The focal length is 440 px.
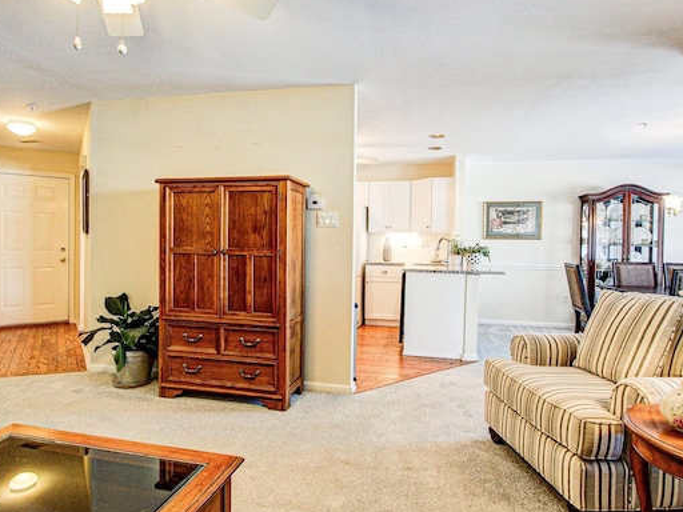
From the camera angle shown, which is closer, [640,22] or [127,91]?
[640,22]

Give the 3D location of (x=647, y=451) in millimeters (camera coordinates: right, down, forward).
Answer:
(983, 627, 1465)

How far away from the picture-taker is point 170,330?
3.18 meters

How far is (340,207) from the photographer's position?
3436 millimetres

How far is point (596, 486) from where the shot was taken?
1.78 metres

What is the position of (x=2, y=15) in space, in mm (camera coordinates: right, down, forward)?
(-1797, -1274, 2281)

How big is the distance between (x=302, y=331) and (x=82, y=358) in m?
2.44

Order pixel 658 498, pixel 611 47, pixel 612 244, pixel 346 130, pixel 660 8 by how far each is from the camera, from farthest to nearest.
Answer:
pixel 612 244 > pixel 346 130 > pixel 611 47 > pixel 660 8 > pixel 658 498

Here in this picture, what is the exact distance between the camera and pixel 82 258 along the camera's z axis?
5264 millimetres

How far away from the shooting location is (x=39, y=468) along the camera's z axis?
1.48m

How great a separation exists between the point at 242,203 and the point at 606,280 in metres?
5.03

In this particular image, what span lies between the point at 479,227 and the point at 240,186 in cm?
442

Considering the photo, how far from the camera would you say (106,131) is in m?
3.76

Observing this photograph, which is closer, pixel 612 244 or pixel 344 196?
pixel 344 196

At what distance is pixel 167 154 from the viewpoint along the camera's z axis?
3.68m

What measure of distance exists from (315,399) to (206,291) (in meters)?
1.12

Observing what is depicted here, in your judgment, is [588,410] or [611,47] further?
[611,47]

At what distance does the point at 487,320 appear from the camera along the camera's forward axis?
6.53 m

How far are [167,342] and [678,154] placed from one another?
6.20 meters

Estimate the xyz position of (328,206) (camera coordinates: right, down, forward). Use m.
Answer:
(-0.10, -0.39, 3.45)

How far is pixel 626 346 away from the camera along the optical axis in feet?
7.24

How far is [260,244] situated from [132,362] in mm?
1463

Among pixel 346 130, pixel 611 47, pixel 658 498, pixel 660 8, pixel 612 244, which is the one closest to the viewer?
pixel 658 498
